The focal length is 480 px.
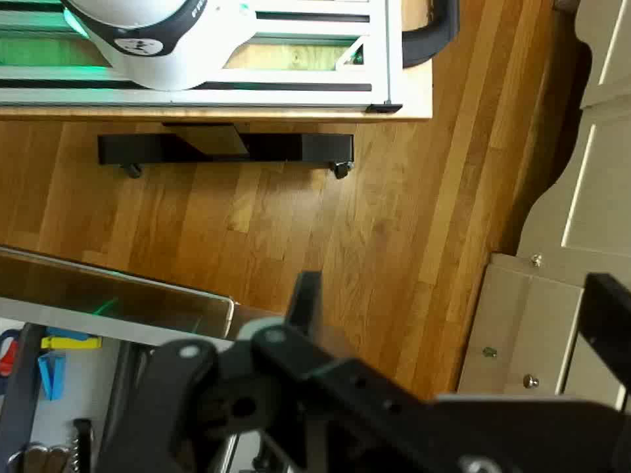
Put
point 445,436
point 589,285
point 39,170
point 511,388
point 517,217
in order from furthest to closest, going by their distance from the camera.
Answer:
point 517,217, point 39,170, point 511,388, point 589,285, point 445,436

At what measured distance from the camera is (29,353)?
23.85 inches

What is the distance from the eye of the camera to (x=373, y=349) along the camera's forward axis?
4.621 feet

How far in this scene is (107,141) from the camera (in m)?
1.216

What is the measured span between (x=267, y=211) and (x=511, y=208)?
2.406ft

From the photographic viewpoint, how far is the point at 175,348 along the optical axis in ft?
0.359

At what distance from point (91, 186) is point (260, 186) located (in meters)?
0.435

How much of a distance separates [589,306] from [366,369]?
94mm

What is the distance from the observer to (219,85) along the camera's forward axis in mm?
542

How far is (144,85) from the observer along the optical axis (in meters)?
0.526

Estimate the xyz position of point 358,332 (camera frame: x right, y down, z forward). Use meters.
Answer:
(0.127, 0.280, 1.403)

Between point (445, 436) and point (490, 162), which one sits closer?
point (445, 436)

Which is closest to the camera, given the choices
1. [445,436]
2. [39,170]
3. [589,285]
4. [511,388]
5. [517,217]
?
[445,436]

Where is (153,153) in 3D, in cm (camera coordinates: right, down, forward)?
(-39.1, -20.3, 121.8)

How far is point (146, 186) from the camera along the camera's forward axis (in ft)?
4.370

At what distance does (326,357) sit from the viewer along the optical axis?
0.107 meters

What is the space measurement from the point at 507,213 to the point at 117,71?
1211mm

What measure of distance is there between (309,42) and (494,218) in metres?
1.054

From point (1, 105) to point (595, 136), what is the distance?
113.0 cm

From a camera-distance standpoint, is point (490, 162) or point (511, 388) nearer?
point (511, 388)

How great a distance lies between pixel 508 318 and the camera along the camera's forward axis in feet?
4.003

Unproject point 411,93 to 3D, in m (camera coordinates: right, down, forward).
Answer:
(0.114, -0.171, 0.568)

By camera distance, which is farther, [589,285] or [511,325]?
[511,325]
